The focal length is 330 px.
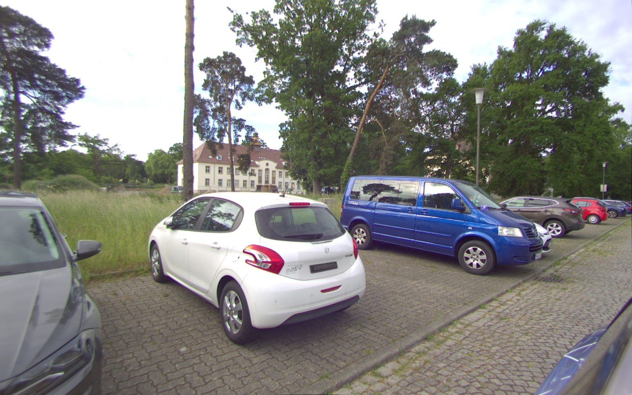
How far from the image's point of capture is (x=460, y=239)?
271 inches

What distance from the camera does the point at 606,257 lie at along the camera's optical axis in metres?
8.43

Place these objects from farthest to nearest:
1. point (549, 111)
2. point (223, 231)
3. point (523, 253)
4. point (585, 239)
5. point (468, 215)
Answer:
point (549, 111)
point (585, 239)
point (468, 215)
point (523, 253)
point (223, 231)

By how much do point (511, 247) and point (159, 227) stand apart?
628cm

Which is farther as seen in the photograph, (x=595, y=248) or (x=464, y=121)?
(x=464, y=121)

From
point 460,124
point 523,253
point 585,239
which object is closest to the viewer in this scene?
point 523,253

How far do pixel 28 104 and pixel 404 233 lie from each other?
4601 centimetres

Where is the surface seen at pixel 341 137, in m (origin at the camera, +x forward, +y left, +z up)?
(37.88, -3.47, 6.30)

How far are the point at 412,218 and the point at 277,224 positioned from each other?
4.97m

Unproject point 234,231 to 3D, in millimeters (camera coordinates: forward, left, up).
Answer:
(3528, 835, -397)

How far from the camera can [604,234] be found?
1370 cm

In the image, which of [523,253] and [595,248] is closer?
[523,253]

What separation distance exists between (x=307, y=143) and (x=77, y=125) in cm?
2758

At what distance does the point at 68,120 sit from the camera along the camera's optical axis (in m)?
37.4

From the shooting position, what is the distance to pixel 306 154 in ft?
141

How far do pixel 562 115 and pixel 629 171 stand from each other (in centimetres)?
4722

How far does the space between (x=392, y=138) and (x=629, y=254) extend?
28.9 meters

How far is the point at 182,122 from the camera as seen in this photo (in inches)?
602

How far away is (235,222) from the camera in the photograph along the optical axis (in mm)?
3552

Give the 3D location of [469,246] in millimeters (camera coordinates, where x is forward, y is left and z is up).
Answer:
(6734, -3258, -1043)

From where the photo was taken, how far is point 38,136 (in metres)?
36.7

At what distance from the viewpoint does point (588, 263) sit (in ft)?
25.9

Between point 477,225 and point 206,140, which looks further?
point 206,140
